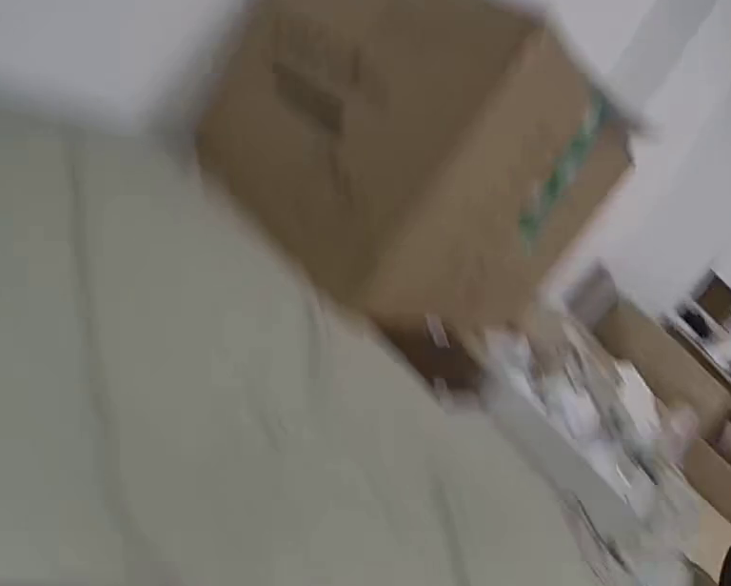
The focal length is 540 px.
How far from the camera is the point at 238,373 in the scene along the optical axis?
1.808 ft

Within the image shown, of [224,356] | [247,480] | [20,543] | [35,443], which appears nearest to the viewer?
[20,543]

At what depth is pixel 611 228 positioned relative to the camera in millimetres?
2402

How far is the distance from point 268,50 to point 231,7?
0.121m

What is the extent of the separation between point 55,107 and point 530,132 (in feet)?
2.683

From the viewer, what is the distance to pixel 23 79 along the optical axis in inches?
31.38

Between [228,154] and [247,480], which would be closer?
[247,480]

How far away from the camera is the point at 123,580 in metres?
0.272

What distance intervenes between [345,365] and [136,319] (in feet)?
0.956

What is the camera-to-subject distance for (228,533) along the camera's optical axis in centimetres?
35.6

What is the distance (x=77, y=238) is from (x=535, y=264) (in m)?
0.793

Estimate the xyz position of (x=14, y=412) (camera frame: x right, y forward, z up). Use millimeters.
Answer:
(-255, 331, -80)

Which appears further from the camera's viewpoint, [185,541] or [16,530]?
[185,541]

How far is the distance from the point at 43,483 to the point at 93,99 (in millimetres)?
852

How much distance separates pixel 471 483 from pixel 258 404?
0.292 meters

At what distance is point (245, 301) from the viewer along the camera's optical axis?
71.0 centimetres

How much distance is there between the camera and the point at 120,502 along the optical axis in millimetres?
323

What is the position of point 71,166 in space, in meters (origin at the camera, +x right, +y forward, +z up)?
(-0.470, 0.790, 0.223)

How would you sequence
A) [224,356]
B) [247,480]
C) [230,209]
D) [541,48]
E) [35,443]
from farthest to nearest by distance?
[230,209]
[541,48]
[224,356]
[247,480]
[35,443]

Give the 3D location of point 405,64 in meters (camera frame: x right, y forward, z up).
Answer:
(0.067, 0.793, 0.351)

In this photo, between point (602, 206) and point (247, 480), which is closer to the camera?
point (247, 480)

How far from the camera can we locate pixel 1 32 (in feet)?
2.372

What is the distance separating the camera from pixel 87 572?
0.859 feet
